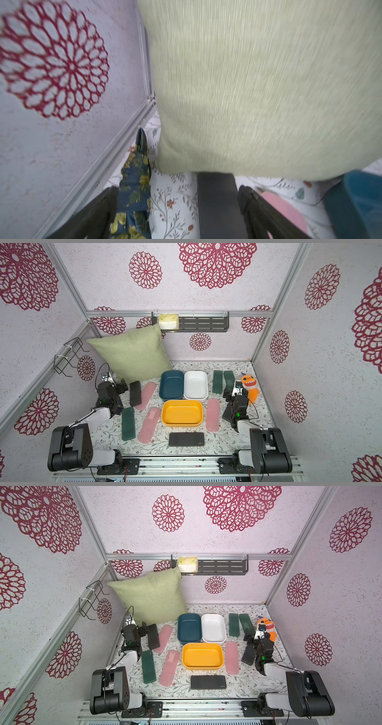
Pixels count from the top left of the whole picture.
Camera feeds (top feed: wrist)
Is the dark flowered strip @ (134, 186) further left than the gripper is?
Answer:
Yes
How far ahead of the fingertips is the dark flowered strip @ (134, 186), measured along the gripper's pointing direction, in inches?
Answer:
Approximately 3.1 inches.
